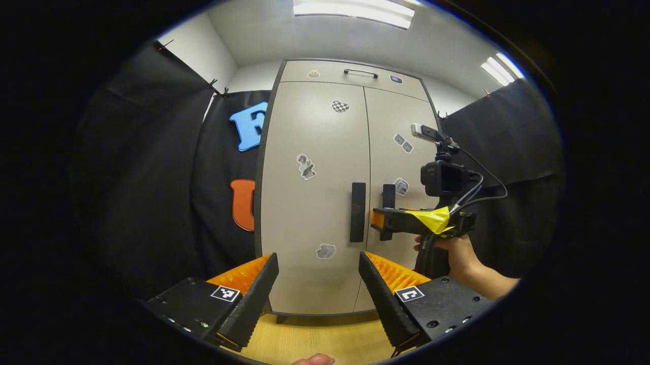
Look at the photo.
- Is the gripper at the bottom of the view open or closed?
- The gripper is open, with its two jaws spread apart.
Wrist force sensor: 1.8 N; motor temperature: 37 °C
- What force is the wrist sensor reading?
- 1.8 N
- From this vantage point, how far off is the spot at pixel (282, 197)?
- About 340 mm
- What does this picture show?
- A fisheye view of a tall beige cabinet with stickers on it, with gripper jaws in front and a hand holding another gripper device at the right.
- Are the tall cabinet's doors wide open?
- No, they're shut.
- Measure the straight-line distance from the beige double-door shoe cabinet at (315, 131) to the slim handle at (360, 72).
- About 302 mm
